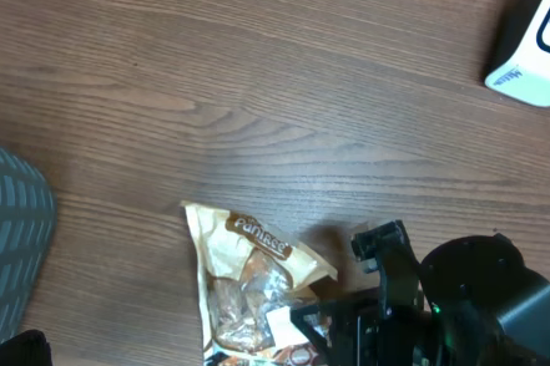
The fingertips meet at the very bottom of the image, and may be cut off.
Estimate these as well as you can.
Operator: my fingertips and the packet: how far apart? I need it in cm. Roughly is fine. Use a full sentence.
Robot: Measured at the fingertips, my distance to the packet is 31 cm.
